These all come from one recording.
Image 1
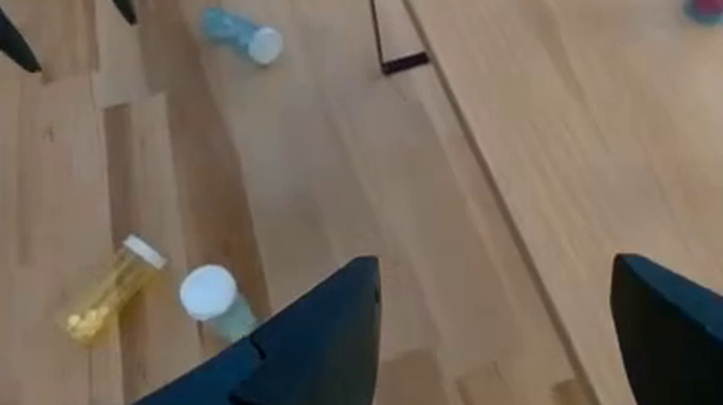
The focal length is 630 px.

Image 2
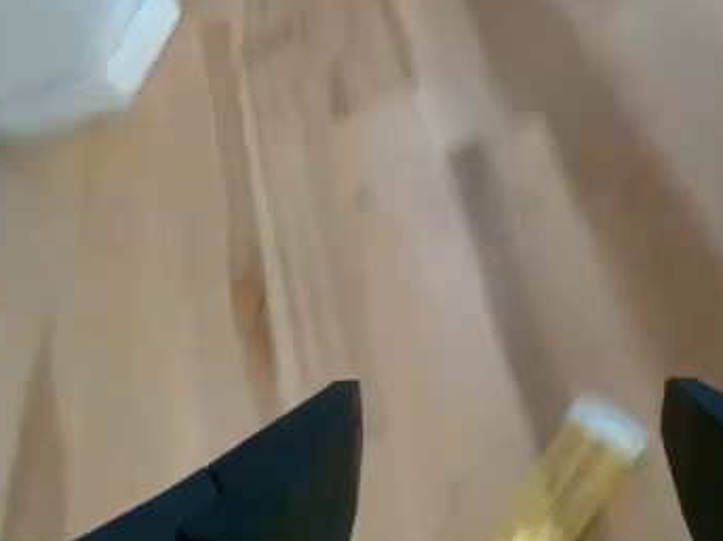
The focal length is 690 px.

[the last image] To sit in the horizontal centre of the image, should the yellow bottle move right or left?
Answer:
Left.
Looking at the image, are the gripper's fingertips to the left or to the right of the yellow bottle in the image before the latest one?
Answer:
Right.
